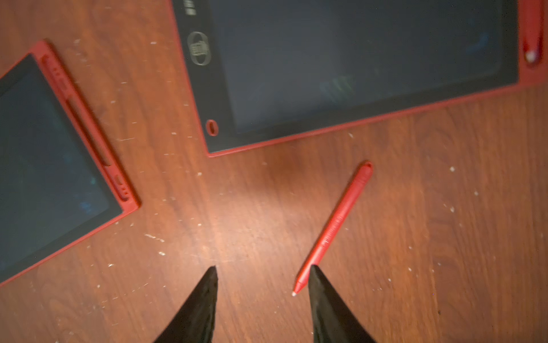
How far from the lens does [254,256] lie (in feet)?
0.523

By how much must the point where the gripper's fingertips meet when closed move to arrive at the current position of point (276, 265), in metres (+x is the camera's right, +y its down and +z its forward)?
(0.007, 0.023, 0.064)

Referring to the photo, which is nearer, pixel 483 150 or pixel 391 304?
pixel 483 150

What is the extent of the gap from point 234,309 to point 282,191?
0.362 ft

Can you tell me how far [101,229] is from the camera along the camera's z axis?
169 mm

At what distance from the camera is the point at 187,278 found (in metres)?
0.170

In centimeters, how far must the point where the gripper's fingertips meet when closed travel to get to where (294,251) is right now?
6.5

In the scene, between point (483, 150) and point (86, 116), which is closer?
point (483, 150)

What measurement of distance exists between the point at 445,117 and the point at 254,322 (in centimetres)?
21.0

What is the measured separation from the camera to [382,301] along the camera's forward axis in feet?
0.511

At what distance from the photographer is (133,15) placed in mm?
136

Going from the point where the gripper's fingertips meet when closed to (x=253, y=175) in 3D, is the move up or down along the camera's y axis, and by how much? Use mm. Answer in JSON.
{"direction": "up", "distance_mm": 47}

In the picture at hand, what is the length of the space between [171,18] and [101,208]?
153 millimetres

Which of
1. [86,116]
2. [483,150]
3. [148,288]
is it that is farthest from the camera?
[148,288]

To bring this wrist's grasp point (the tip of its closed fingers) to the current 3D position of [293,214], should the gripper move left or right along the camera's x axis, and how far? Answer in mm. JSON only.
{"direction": "right", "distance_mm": 20}

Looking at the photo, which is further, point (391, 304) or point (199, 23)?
point (391, 304)

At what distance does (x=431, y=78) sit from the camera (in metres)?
0.124

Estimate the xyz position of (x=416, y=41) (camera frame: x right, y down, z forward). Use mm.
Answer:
(95, -75, 121)

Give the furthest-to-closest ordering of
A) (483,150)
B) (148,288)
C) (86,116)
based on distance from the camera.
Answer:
(148,288), (86,116), (483,150)

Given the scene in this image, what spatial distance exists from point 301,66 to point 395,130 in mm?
76

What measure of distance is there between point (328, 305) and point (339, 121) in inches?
4.10

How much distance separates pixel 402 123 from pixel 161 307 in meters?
0.247

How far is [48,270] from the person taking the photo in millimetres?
184

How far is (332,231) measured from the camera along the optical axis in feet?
0.478

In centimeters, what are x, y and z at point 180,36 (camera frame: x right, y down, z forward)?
(-6.1, -8.7, 13.4)

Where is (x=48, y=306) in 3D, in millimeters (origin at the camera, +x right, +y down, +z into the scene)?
(-221, 129, 193)

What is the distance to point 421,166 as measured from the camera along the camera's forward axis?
0.135 meters
